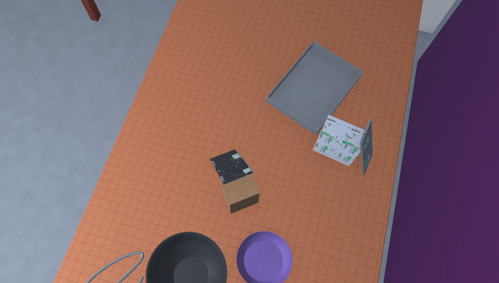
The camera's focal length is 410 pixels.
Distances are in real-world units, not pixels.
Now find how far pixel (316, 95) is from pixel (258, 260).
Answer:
Roughly 16.7 in.
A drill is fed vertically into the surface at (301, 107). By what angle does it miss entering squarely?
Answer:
Roughly 0 degrees.
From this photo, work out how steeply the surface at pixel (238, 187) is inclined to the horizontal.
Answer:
Roughly 0 degrees.
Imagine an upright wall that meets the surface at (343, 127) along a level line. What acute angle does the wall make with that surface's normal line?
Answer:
Roughly 0 degrees.
